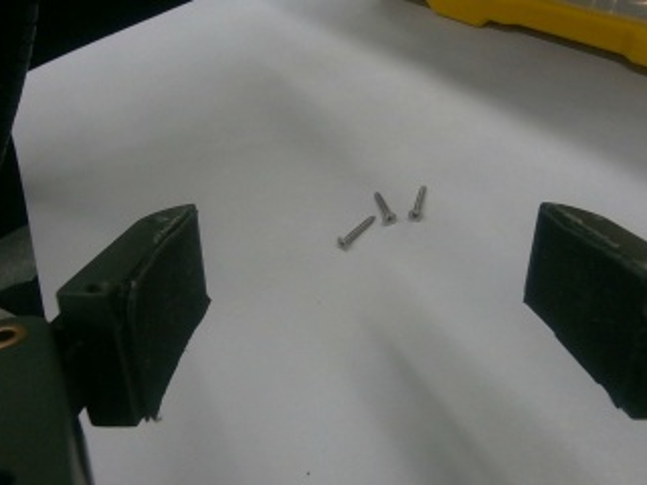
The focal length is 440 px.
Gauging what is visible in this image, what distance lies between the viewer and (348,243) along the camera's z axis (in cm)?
21.6

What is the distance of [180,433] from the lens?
17.2cm

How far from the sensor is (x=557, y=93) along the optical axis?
0.255m

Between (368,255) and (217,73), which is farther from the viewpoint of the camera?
(217,73)

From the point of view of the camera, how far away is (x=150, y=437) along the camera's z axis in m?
0.174

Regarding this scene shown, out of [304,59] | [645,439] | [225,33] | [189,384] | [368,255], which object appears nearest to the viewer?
[645,439]

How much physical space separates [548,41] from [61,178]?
0.357 m

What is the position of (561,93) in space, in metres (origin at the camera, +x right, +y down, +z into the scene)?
(0.140, -0.088, 0.254)

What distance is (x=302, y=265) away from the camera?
214 mm

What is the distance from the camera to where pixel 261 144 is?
29.2 centimetres

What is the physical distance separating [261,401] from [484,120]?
196 mm

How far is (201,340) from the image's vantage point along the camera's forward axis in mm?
200

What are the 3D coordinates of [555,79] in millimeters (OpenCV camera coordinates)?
(142, -100, 264)

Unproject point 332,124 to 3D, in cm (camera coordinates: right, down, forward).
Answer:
(0.6, -7.7, 28.8)

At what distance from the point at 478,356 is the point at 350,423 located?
2.09 inches

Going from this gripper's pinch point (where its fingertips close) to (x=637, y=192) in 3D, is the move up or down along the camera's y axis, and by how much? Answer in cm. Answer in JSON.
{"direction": "up", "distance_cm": 2.9}

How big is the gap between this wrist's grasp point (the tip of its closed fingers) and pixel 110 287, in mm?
62

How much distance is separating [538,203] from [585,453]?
0.112 m

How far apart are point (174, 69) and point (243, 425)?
34.2 cm

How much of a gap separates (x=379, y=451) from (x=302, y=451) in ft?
0.090

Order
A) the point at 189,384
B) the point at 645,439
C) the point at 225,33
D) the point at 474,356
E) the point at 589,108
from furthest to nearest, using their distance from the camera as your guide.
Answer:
the point at 225,33 → the point at 589,108 → the point at 189,384 → the point at 474,356 → the point at 645,439

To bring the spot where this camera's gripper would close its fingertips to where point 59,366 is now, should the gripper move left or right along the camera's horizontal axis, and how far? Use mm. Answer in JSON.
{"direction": "left", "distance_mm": 48}

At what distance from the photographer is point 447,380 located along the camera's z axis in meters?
0.159

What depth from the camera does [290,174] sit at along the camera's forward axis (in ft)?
0.863

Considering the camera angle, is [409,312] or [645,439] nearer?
[645,439]

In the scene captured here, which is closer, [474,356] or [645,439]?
[645,439]

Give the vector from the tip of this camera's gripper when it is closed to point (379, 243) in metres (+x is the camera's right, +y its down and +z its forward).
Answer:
(0.015, -0.006, 0.099)
